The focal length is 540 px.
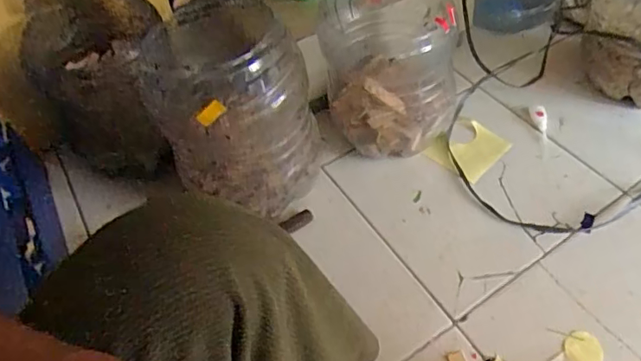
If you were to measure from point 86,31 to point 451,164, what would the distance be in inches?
26.39

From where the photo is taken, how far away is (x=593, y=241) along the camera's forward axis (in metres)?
0.83

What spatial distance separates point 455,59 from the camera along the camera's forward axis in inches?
44.20

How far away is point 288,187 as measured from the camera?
911mm

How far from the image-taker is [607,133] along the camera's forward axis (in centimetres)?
95.9

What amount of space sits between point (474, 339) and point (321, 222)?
31.3cm

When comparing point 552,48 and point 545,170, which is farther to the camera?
point 552,48

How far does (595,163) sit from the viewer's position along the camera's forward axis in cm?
96.8

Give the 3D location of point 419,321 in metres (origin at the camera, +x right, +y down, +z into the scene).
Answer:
(0.149, 0.208, 0.804)

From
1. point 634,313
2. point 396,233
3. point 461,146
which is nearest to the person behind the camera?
point 634,313

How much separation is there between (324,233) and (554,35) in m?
0.63

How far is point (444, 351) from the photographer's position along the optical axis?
776 mm

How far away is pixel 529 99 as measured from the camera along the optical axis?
3.449ft

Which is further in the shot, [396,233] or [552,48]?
[552,48]

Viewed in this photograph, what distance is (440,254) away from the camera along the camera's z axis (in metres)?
0.87

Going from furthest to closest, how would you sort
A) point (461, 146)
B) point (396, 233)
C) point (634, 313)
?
1. point (461, 146)
2. point (396, 233)
3. point (634, 313)

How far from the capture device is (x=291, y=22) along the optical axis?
0.97 meters

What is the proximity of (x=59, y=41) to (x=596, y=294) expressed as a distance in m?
0.96

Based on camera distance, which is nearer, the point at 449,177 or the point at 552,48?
the point at 449,177

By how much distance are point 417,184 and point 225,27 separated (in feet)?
1.38

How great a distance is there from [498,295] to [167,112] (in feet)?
1.84

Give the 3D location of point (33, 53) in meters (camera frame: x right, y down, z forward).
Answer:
(-0.468, -0.214, 0.967)

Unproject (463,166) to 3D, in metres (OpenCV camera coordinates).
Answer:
(0.269, -0.025, 0.988)
